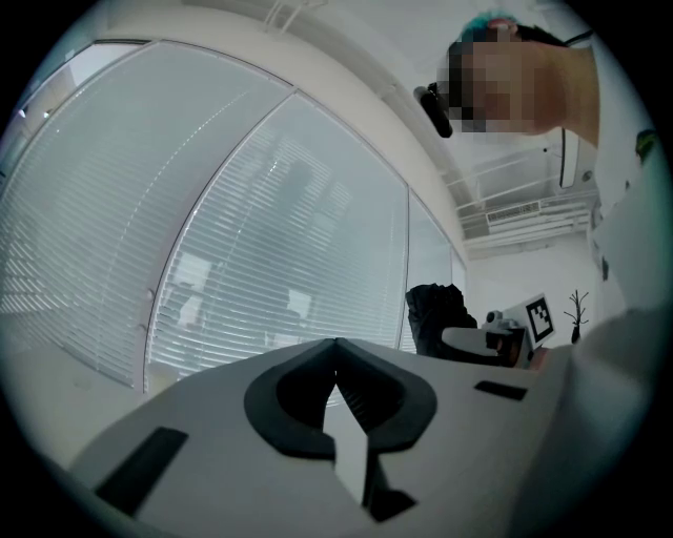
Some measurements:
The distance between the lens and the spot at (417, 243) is 1.158 meters.
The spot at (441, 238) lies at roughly 1.564 meters from the camera.
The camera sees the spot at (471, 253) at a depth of 2.517 meters.
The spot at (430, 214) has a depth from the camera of 1.456 meters.
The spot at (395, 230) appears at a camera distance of 0.988 meters.
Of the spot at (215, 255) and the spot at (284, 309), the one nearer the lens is the spot at (215, 255).
